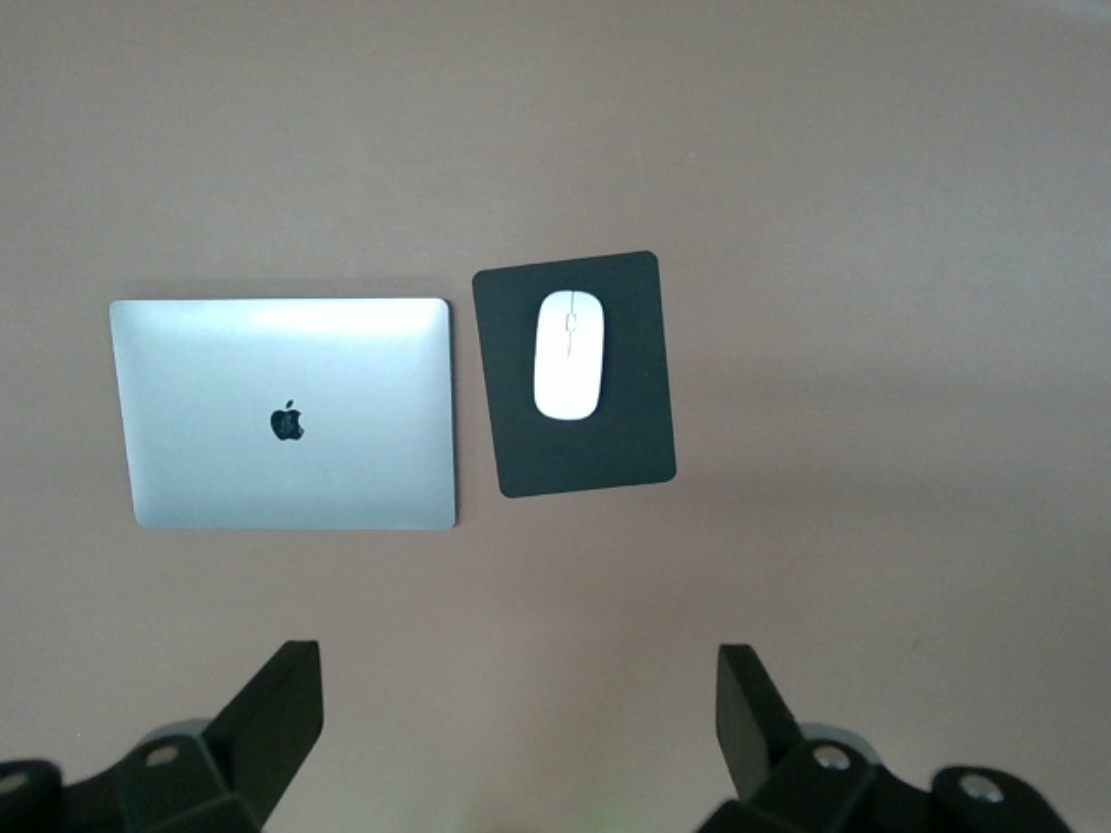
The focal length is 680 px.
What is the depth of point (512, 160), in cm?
57.2
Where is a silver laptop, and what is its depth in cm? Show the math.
Location: (280, 415)
Edges: (122, 413), (452, 413)
Size in pixels = 452 − 122 = 330 px
Real size ≈ 30.1 cm
Distance = focal length × real size ÷ size in pixels = 680 × 30.1 ÷ 330 = 62.0 cm
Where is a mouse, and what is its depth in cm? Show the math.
Location: (573, 320)
Edges: (565, 419), (572, 291)
Size in pixels = √((572 − 565)² + (419 − 291)²) = 128 px
Real size ≈ 11.2 cm
Distance = focal length × real size ÷ size in pixels = 680 × 11.2 ÷ 128 = 59.5 cm
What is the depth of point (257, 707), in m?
0.120
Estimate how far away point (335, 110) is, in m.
0.565
